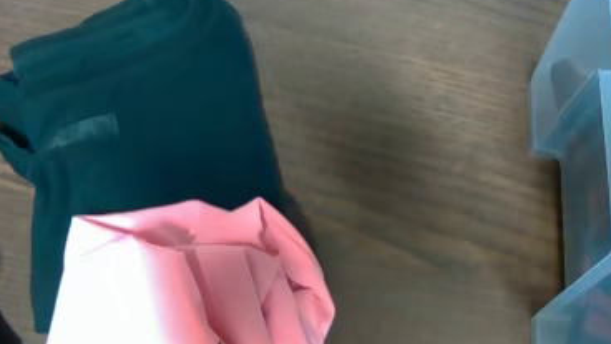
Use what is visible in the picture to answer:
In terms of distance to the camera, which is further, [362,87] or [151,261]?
[362,87]

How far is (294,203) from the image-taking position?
30.9cm

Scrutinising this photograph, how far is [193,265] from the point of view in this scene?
0.740 feet

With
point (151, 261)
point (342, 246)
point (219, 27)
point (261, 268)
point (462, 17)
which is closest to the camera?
point (151, 261)

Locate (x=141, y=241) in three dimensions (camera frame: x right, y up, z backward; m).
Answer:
(-0.063, -0.028, -0.218)

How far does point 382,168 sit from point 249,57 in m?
0.106

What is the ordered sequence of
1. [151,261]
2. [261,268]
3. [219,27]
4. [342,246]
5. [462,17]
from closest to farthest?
[151,261] < [261,268] < [342,246] < [219,27] < [462,17]

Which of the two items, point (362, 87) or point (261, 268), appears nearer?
point (261, 268)

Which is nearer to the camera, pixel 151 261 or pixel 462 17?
pixel 151 261

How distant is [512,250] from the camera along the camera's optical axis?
301mm

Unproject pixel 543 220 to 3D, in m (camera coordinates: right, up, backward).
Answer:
(0.143, -0.029, -0.310)

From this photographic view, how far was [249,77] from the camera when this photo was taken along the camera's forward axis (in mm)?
330

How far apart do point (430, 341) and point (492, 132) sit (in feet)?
0.457

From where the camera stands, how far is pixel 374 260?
29.6 cm

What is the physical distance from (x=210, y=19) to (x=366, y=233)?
159 mm

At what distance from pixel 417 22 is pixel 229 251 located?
0.222 meters

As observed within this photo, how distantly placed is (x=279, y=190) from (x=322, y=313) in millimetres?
81

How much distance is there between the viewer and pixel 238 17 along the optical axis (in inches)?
13.89

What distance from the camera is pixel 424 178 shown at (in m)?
0.319

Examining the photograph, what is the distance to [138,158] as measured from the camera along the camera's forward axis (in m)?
0.283

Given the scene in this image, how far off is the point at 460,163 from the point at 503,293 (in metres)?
0.082

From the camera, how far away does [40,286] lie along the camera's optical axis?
263 mm

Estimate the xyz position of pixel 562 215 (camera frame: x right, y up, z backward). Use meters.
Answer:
(0.156, -0.026, -0.312)
